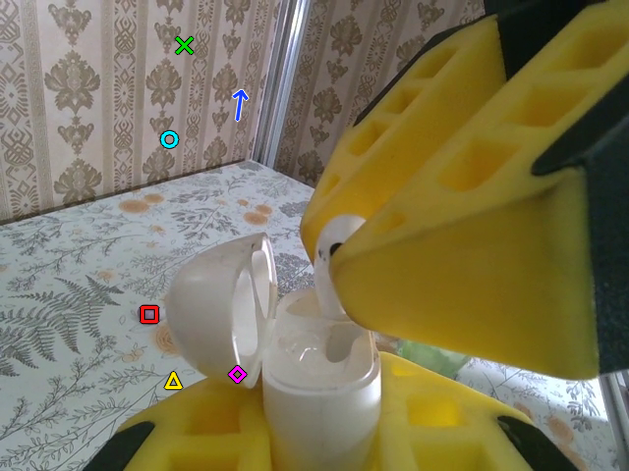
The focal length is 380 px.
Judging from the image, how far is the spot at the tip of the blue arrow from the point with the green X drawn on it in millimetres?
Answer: 170 millimetres
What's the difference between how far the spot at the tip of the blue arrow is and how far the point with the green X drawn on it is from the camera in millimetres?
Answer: 161 millimetres
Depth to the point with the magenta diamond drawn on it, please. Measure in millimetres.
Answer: 61 millimetres
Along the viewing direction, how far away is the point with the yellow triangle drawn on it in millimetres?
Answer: 335 millimetres
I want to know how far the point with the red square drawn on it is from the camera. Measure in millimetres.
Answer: 378 millimetres
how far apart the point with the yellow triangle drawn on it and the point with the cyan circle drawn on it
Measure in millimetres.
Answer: 442 millimetres
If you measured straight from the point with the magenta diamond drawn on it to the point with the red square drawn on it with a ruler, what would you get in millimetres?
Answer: 358 millimetres
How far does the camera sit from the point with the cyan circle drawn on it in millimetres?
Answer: 645 millimetres
